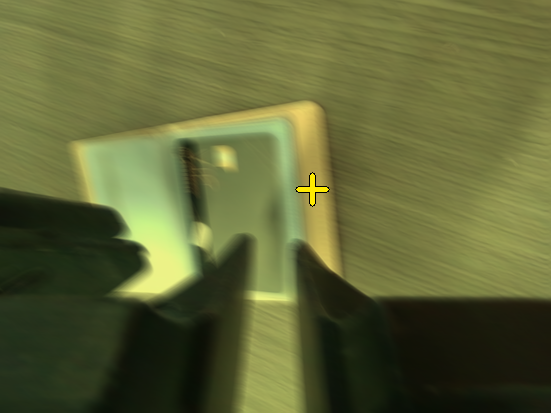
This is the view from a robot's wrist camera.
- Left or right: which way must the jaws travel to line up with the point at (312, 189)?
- right
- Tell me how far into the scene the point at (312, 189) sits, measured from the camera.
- 16.8 cm
